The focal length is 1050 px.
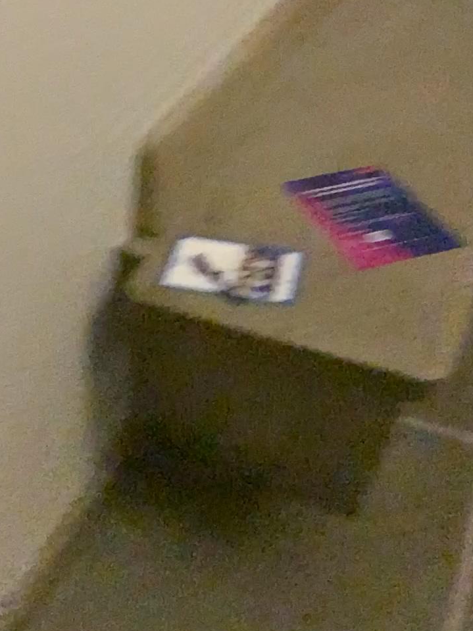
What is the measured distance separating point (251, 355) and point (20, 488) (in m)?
0.40

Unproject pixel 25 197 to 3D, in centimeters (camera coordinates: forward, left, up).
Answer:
(133, 27, 15)

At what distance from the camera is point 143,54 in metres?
1.56

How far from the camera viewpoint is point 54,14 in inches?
50.0

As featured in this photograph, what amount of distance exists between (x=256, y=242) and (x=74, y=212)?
324 mm

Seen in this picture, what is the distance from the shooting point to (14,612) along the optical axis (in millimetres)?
1620

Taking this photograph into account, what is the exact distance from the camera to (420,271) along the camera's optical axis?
162 cm

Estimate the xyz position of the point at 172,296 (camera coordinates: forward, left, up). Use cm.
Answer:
(156, 9, 3)

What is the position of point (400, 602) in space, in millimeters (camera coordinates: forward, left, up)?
(1711, -255, -443)

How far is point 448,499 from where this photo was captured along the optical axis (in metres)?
1.89

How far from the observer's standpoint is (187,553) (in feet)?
5.81

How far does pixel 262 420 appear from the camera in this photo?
1813 mm

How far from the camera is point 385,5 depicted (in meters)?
2.54

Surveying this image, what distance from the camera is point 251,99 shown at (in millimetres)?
1990
